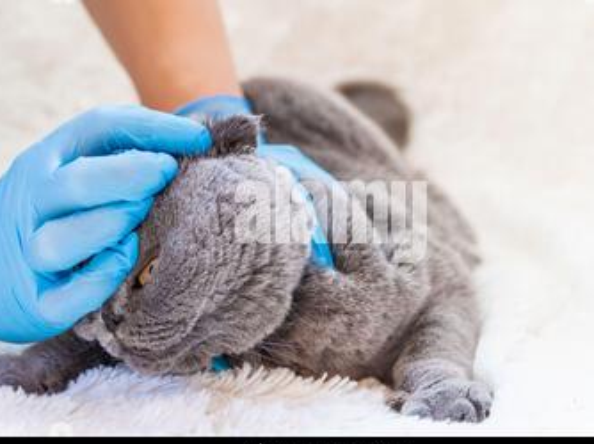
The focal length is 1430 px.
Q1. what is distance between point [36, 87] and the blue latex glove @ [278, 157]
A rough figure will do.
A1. Straight-line distance, point [36, 87] to the blue latex glove @ [278, 157]: 28 centimeters.

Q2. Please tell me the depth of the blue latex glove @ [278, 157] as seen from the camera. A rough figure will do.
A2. The camera sees the blue latex glove @ [278, 157] at a depth of 74 centimeters.

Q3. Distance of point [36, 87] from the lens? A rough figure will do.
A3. The distance between the lens and point [36, 87] is 96 centimeters.

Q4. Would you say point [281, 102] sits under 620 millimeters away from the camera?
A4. No

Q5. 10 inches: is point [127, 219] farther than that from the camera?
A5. Yes

